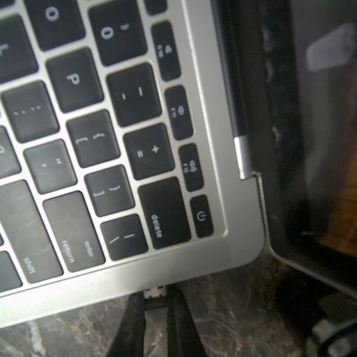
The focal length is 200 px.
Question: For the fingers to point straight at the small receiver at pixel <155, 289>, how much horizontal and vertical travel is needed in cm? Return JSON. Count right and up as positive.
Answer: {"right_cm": 0.0, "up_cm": 0.7}

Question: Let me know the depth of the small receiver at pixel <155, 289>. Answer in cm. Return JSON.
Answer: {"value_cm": 9.1}

